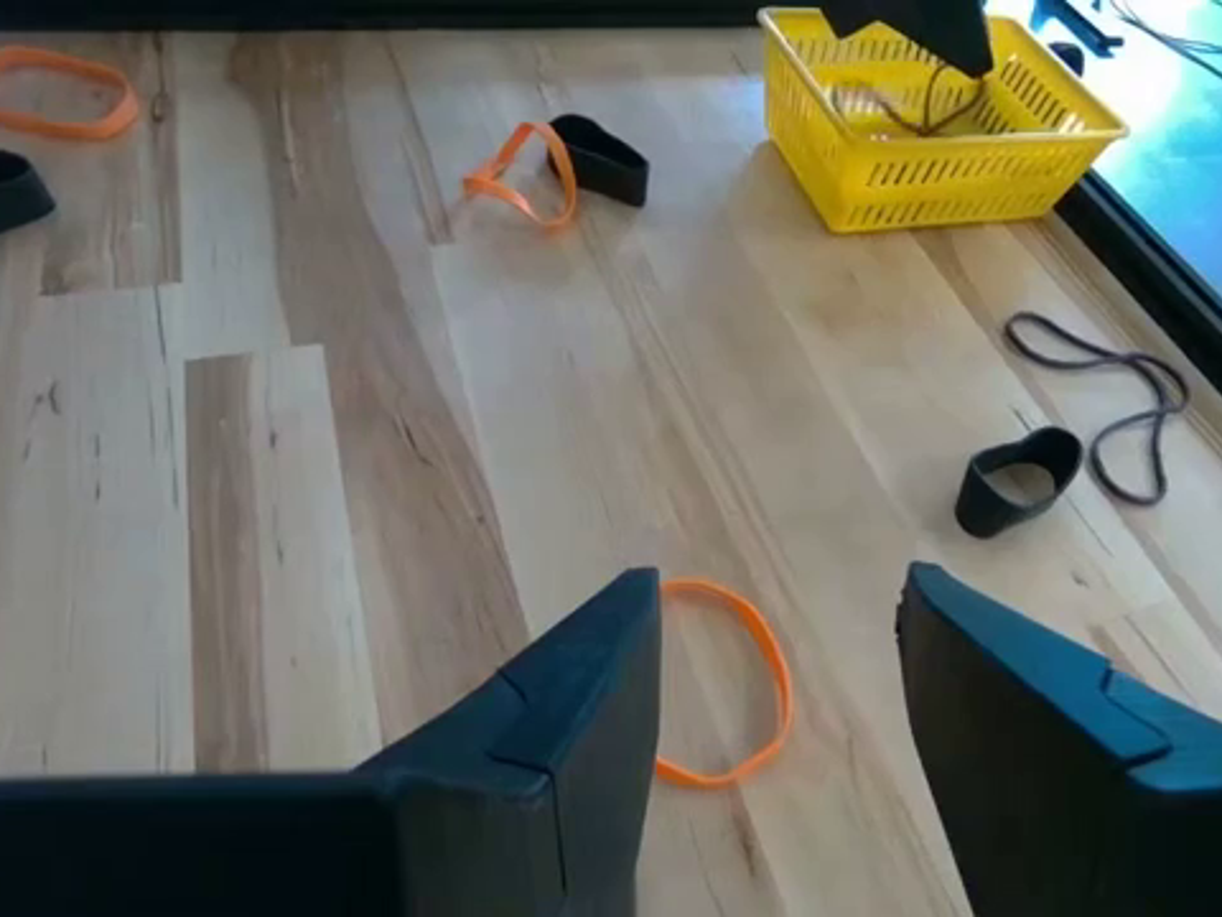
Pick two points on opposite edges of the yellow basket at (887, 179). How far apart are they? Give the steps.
Real size ≈ 16.6 cm
Opposite edges: (767, 119), (1116, 119)
Size in the image = 1116 − 767 = 349 px
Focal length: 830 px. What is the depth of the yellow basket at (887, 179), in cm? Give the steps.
Depth = focal length × real size ÷ size in the image = 830 × 16.6 ÷ 349 = 39.5 cm
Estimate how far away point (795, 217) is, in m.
0.391
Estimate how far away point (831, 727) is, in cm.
24.3
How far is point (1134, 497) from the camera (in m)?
0.320
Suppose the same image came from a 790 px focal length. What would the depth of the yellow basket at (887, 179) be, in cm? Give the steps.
Depth = focal length × real size ÷ size in the image = 790 × 16.6 ÷ 349 = 37.6 cm
